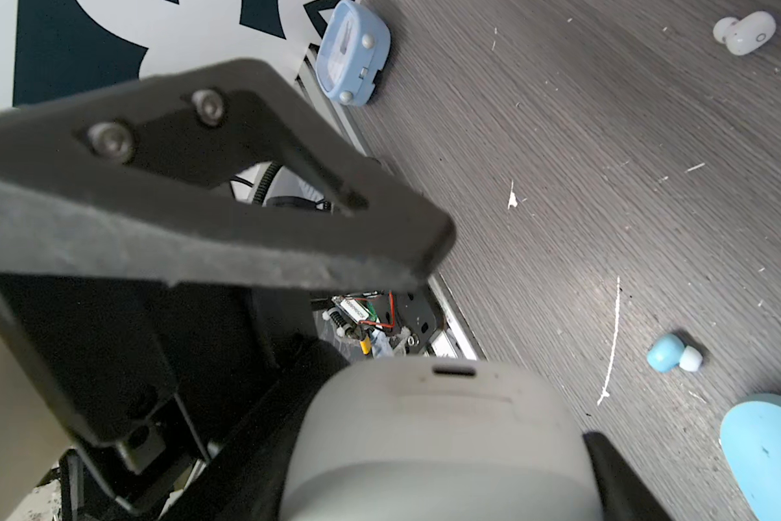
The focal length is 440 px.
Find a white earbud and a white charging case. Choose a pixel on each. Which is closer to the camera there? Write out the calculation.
White earbud: at (748, 32), depth ≈ 21.9 cm
White charging case: at (441, 481), depth ≈ 7.0 cm
Comparison: 7.0 < 21.9
Closer: white charging case
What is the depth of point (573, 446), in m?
0.081
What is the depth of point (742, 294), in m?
0.227
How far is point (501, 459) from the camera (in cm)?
7.2
